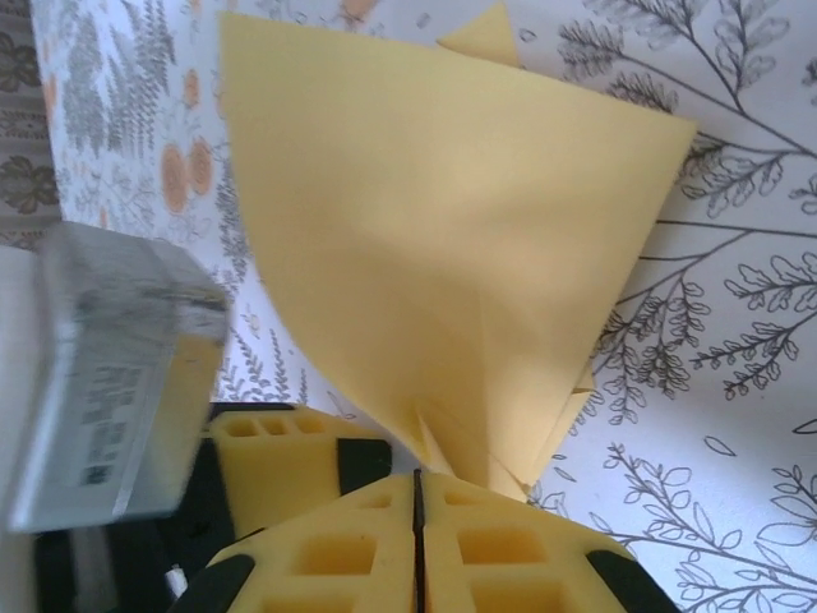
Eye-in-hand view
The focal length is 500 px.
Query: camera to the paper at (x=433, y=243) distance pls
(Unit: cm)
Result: 13.4 centimetres.
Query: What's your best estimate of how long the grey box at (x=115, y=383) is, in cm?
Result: 5.2 centimetres.
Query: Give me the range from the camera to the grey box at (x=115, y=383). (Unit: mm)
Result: 78 millimetres.
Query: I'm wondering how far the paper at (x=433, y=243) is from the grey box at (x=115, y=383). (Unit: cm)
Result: 8.2 centimetres.
